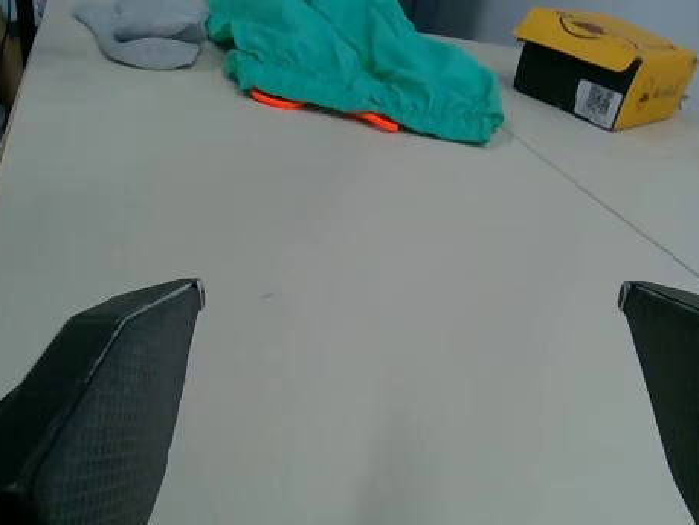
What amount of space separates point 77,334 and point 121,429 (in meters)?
0.012

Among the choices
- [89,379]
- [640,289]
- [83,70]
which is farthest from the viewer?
[83,70]

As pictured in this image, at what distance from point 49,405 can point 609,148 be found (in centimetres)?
57.6

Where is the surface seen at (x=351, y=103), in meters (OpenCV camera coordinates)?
(0.001, -0.128, 0.480)

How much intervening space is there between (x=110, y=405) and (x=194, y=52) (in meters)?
0.497

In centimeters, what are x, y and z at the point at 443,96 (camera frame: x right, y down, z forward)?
(8.1, -14.3, 51.2)

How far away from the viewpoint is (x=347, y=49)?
1.719 ft

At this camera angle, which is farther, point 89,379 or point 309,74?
point 309,74

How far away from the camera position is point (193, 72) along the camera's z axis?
502 millimetres

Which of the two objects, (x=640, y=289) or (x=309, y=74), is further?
(x=309, y=74)

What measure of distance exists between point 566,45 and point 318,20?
0.262m

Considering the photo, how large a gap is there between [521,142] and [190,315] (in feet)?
1.530

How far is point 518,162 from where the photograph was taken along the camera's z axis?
1.532ft

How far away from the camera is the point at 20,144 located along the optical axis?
347mm

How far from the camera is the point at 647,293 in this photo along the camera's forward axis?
3.71 inches

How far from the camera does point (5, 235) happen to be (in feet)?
0.885

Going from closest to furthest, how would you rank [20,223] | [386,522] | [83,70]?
[386,522] < [20,223] < [83,70]

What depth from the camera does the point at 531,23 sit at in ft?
2.036

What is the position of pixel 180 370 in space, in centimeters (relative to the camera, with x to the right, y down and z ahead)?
(-2.6, 1.7, 9.3)

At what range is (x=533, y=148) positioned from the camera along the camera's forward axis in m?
0.505

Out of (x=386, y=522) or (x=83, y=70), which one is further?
(x=83, y=70)

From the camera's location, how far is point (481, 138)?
0.485 m

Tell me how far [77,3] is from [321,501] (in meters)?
0.592
